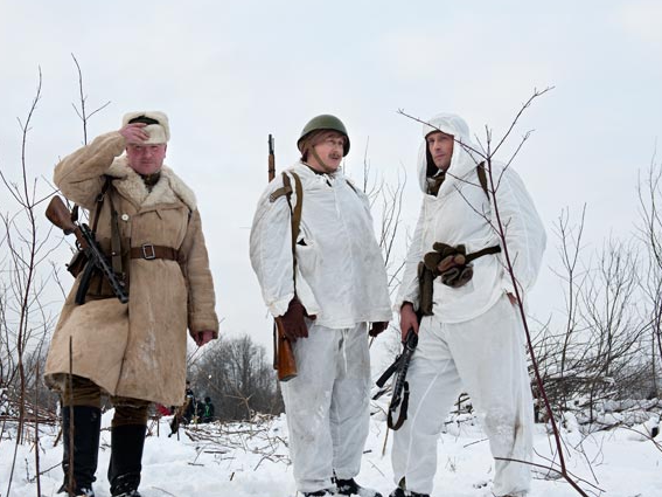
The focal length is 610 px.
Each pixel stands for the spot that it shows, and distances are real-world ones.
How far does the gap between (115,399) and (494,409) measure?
185 centimetres

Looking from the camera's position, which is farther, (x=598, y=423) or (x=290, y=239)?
(x=598, y=423)

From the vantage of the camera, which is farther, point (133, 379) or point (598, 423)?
point (598, 423)

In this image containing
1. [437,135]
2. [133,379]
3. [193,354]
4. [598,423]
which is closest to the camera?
[133,379]

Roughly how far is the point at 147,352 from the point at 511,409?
181 centimetres

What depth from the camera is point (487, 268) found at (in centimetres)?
317

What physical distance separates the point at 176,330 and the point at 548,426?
15.4 ft

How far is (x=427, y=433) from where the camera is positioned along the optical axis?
317 centimetres

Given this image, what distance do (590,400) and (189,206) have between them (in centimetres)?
565

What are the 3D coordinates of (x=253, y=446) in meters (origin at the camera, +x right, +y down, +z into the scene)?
(-0.76, 1.93, 5.94)

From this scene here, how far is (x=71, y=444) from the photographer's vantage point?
1840 mm

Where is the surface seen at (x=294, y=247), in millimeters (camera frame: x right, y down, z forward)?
(-199, -6, 3344)

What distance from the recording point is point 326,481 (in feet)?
10.2

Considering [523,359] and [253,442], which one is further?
[253,442]

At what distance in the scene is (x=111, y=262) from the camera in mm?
2998

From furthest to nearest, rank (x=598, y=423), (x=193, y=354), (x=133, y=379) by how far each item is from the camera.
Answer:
(x=598, y=423), (x=193, y=354), (x=133, y=379)

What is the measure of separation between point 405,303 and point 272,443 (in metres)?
2.66

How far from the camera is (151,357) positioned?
2.95m

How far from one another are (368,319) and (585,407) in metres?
4.78

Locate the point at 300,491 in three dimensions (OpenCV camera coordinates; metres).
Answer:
(-0.16, 1.24, 3.10)

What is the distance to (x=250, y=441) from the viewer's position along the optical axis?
21.0 feet

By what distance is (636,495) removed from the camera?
111 inches

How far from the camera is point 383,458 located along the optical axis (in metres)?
4.62
